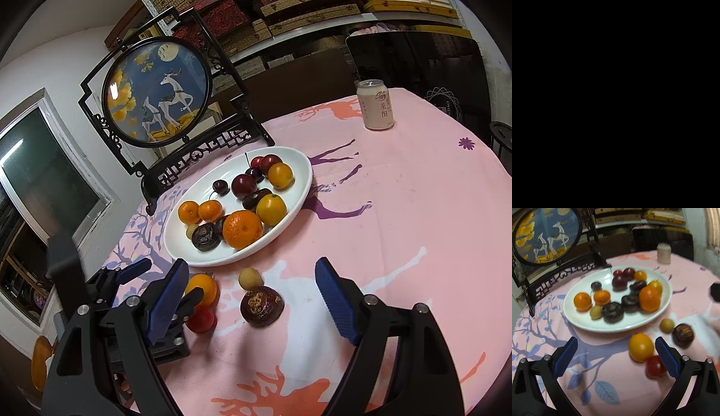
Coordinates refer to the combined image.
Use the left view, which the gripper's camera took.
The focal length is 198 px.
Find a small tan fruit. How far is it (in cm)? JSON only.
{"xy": [250, 278], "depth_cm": 19.2}
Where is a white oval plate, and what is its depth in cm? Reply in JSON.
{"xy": [300, 159], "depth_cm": 28.8}
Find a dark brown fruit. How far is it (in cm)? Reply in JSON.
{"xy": [261, 307], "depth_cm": 16.2}
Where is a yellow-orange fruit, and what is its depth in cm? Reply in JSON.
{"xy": [205, 285], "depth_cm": 20.4}
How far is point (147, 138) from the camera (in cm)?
44.9
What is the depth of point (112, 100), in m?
0.36
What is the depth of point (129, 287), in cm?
30.7
